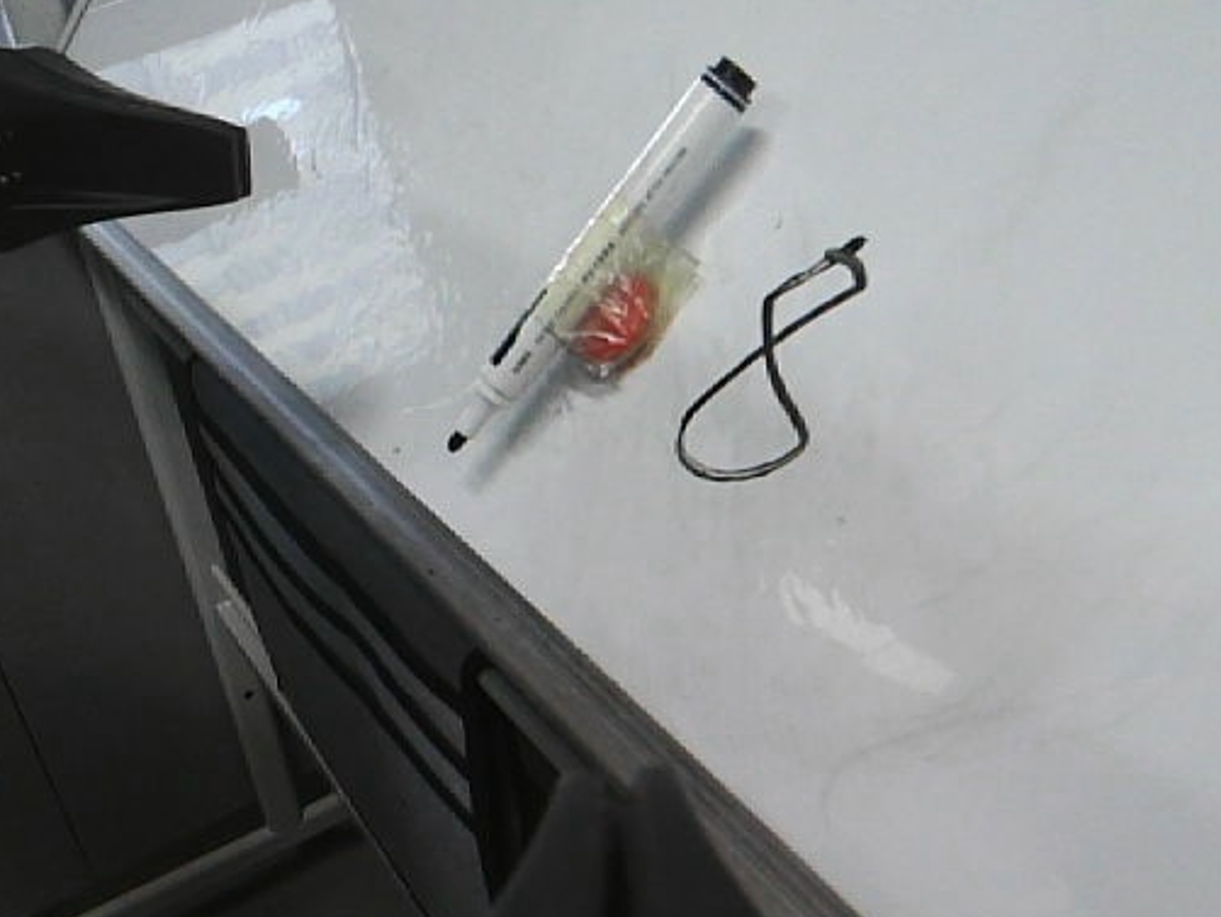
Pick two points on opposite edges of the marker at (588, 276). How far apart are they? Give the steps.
Actual span ≈ 14.6 cm
Edges: (456, 452), (743, 71)
Apparent span = √((743 − 456)² + (452 − 71)²) = 477 px
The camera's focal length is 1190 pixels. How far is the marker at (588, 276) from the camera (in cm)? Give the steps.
Distance from the camera = focal length × actual span ÷ apparent span = 1190 × 14.6 ÷ 477 = 36.4 cm
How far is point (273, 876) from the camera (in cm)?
144.2
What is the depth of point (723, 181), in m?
0.341
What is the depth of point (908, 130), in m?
0.300
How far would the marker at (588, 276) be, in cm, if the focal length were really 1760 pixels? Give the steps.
Distance from the camera = focal length × actual span ÷ apparent span = 1760 × 14.6 ÷ 477 = 53.9 cm
